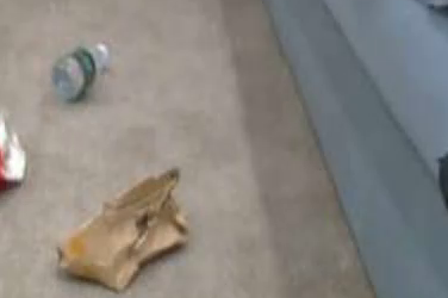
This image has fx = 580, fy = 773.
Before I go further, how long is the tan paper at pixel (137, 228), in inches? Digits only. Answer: 6.3
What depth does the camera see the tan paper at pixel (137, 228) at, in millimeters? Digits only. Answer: 757
